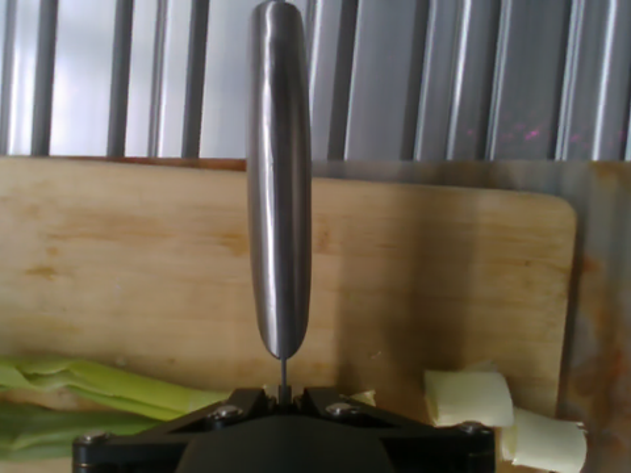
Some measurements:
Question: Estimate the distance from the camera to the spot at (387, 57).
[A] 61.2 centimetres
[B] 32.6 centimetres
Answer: [B]

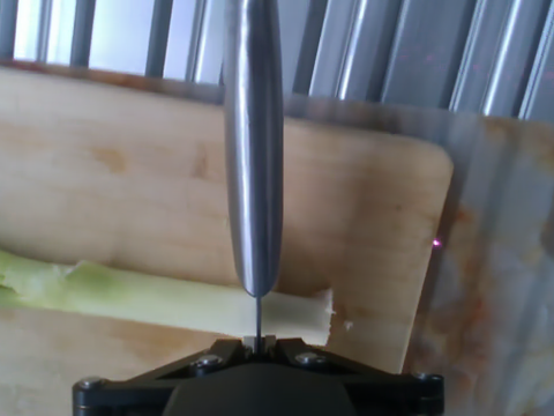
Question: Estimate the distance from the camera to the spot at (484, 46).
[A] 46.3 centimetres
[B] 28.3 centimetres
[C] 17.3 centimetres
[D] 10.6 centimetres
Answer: [B]

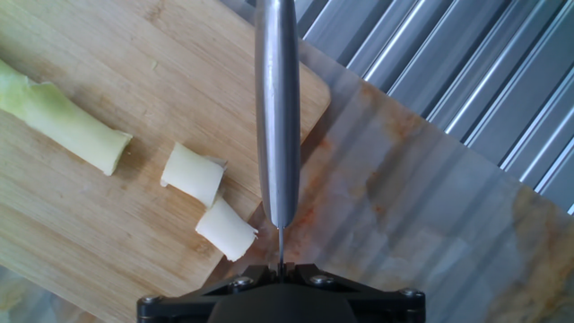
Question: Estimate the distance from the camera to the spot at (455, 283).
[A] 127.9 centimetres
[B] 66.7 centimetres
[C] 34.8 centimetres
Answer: [C]

